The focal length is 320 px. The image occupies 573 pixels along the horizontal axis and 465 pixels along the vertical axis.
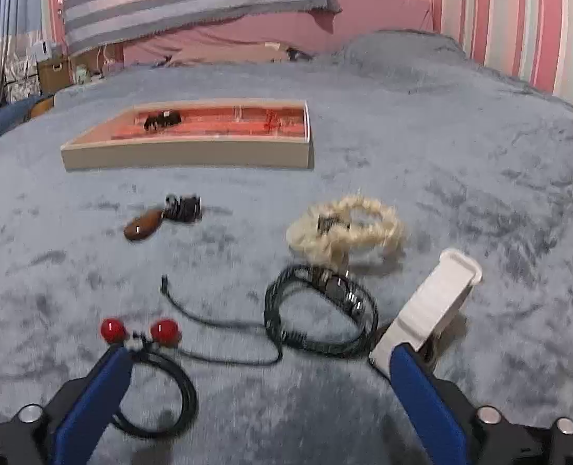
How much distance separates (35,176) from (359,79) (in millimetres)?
1082

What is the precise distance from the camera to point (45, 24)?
1524 mm

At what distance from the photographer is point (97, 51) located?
65.07 inches

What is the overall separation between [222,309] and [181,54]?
1.86 m

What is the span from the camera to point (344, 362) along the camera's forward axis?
16.6 cm

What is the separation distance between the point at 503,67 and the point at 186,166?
5.151ft

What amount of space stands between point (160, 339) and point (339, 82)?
1045 millimetres

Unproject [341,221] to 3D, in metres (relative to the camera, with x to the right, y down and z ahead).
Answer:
(0.043, -0.009, 0.248)

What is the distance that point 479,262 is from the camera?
0.25 m

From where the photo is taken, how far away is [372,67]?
1.19 m

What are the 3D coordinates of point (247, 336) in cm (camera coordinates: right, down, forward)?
(-2.1, 5.8, 17.5)

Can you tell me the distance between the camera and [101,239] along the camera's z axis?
23.5 cm

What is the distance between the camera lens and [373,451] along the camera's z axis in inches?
4.80

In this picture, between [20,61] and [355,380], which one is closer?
[355,380]

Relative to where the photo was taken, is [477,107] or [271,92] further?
[271,92]

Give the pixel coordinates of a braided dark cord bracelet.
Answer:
[320,312]

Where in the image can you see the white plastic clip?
[430,312]

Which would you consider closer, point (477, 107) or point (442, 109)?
point (477, 107)

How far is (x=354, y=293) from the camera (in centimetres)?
19.7
